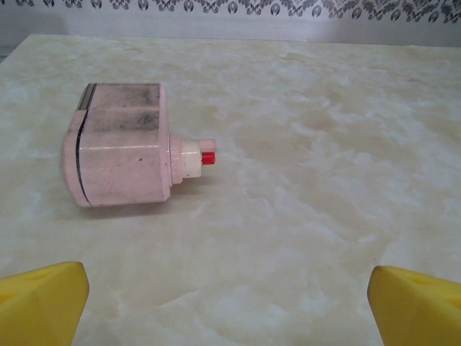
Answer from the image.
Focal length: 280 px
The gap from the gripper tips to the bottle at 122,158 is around 10 centimeters.
